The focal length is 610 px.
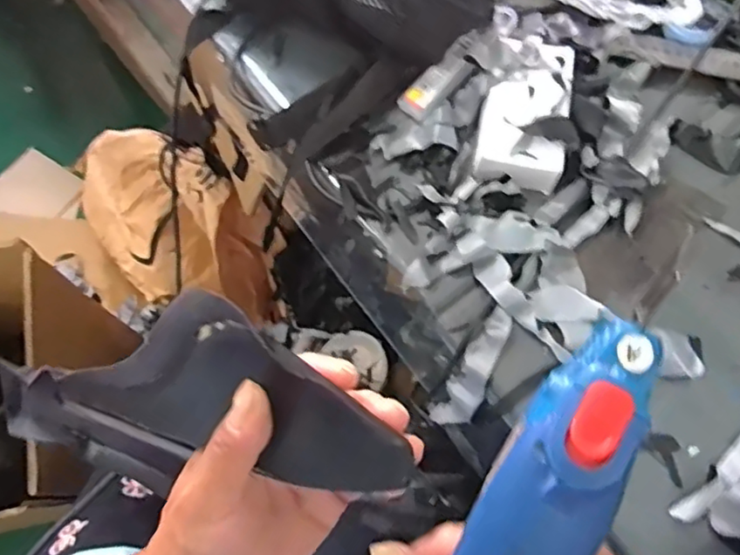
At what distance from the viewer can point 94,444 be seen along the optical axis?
330 millimetres

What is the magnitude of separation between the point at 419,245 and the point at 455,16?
0.18 meters

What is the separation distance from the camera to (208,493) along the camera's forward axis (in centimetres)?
23.6

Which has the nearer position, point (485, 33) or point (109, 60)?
point (485, 33)

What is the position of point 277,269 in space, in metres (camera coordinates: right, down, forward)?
(-0.172, -0.015, 1.138)

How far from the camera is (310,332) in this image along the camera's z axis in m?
1.14

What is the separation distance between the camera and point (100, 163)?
1255 mm

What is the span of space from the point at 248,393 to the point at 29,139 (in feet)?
5.57

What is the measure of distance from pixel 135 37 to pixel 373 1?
1221 millimetres

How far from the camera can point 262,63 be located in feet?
1.77

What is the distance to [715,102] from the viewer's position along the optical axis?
543 mm

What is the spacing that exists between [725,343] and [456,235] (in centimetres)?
21.8

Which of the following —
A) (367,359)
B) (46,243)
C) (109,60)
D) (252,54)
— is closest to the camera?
(252,54)

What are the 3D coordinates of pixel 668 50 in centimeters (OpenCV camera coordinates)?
(26.3, -20.1, 54.5)

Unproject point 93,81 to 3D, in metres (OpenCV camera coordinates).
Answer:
(-0.746, -0.529, 1.652)

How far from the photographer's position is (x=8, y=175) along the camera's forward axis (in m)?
1.48

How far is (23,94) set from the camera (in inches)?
64.36

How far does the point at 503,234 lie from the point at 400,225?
3.10 inches

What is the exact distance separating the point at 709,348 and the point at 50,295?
0.73 m

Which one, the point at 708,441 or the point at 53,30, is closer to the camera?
the point at 708,441

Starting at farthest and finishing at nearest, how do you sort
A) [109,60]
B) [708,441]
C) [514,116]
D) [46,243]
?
[109,60], [46,243], [514,116], [708,441]

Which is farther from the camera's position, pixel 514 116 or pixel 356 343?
pixel 356 343

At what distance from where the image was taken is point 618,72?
0.54 meters
